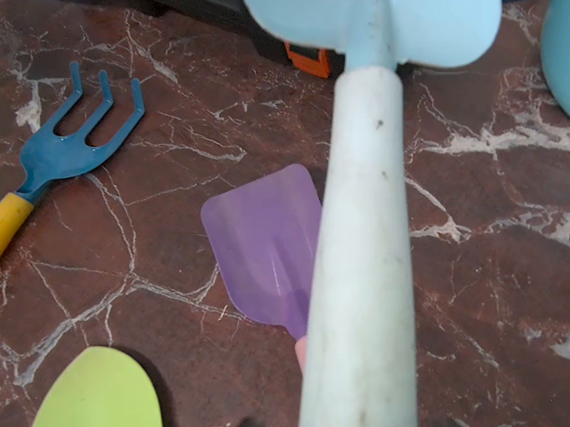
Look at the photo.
Does the surface at <245, 292> sit beyond the 4 in mark from the camera? True or false?
true

If I'm looking through this camera, how far away is the surface at <427, 254>? Roughly is fine.
10 in

For the surface at <513, 7> and the surface at <524, 190>, whose distance to the camera is larger?
the surface at <513, 7>

Which sits further from the lens, the surface at <176, 264> or the surface at <553, 292>?
the surface at <176, 264>

